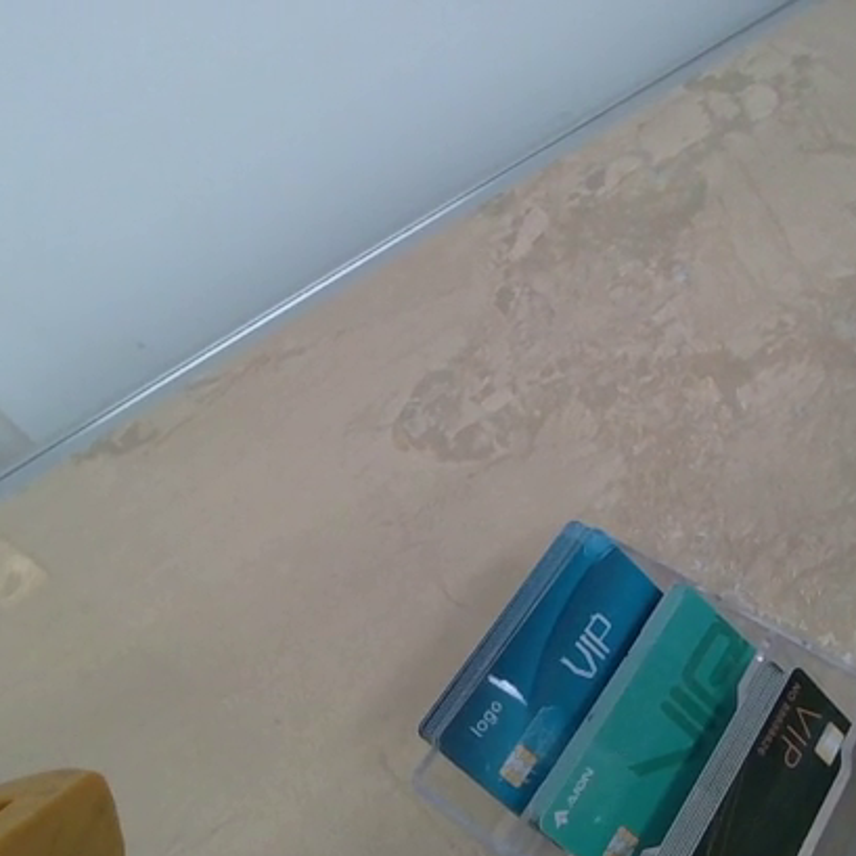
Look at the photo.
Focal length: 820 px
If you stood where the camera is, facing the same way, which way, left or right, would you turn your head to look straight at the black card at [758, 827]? Right
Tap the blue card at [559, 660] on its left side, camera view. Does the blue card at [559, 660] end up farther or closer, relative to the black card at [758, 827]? Closer
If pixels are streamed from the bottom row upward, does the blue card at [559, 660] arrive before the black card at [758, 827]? No
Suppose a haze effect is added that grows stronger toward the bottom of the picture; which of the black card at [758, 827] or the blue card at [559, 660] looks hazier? The black card
